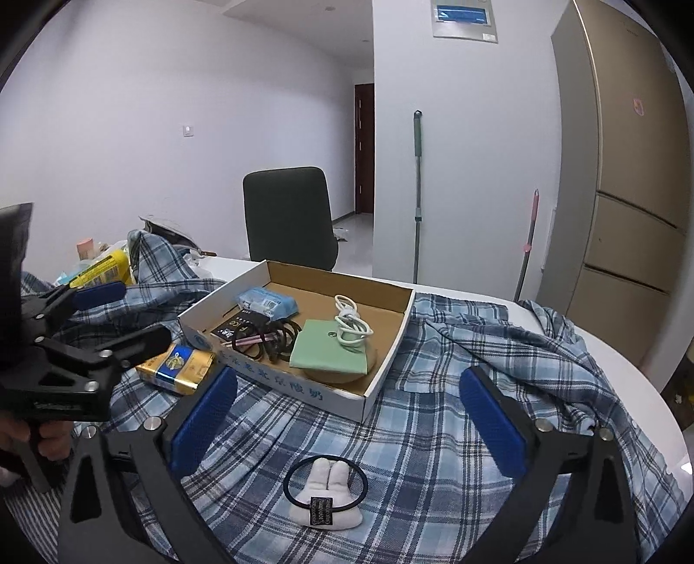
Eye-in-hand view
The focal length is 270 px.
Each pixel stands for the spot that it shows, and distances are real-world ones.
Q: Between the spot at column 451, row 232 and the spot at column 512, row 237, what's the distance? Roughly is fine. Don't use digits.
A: three hundred twenty-five millimetres
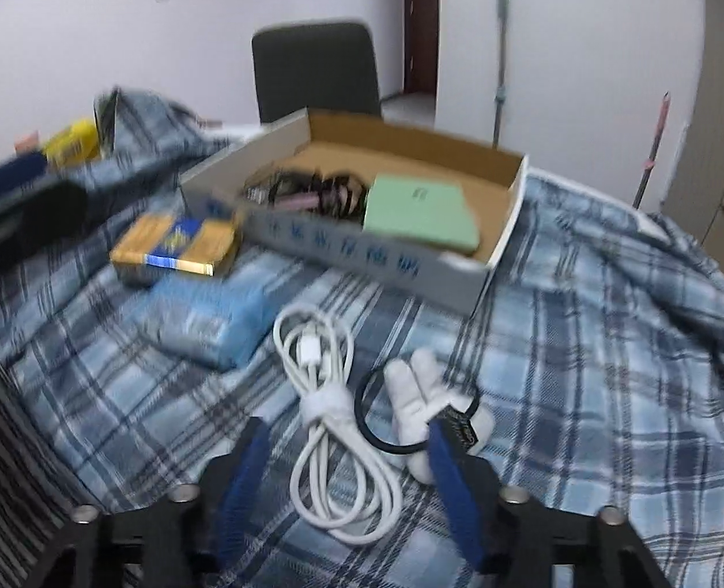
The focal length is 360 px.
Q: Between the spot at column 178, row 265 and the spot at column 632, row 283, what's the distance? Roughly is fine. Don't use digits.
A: three hundred thirty-nine millimetres
